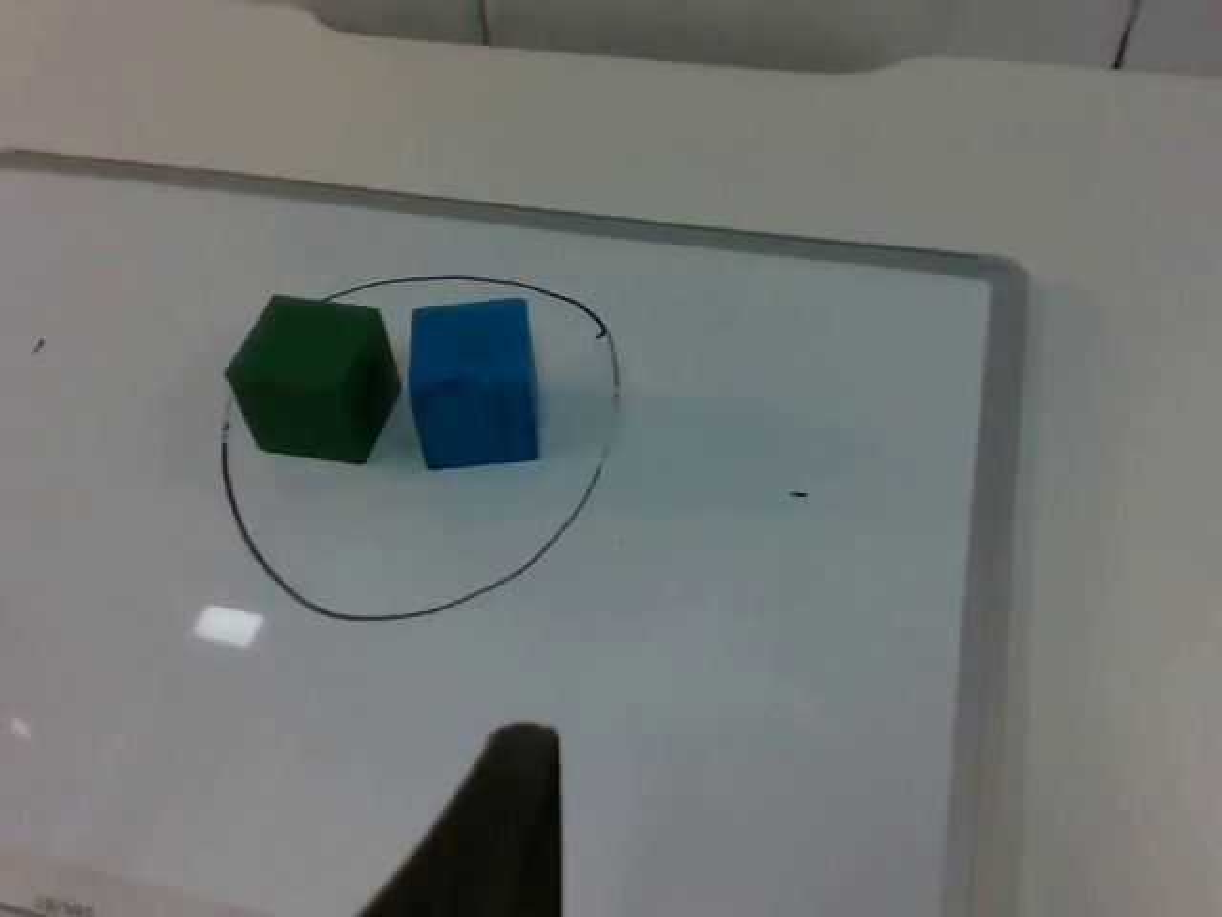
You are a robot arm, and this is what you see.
depth from camera for the blue cube at pixel <472, 358>
(1) 104.3cm
(2) 47.6cm
(3) 228.6cm
(4) 501.1cm
(2) 47.6cm
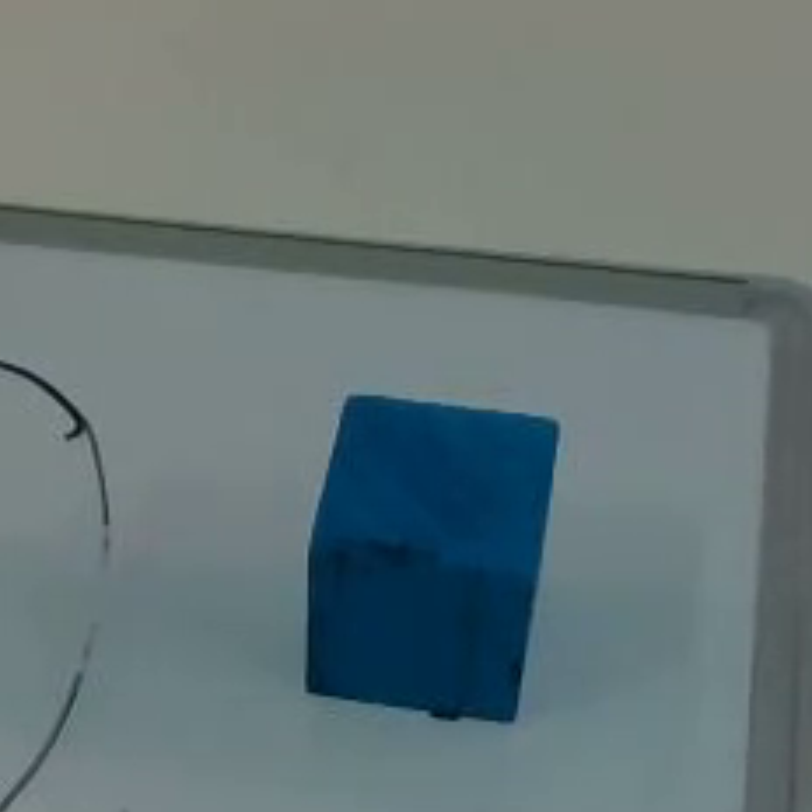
depth from camera for the blue cube
(1) 224.8cm
(2) 102.4cm
(3) 46.6cm
(4) 21.2cm
(3) 46.6cm
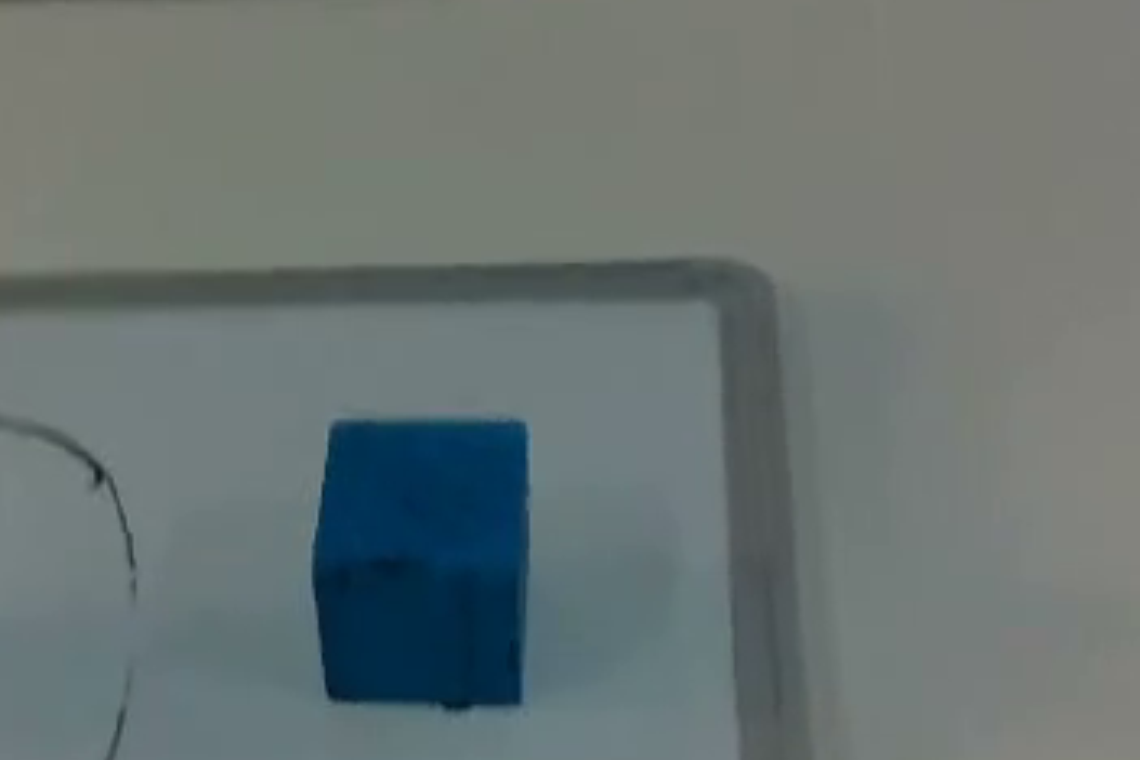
depth from camera for the blue cube
(1) 47.4cm
(2) 97.0cm
(1) 47.4cm
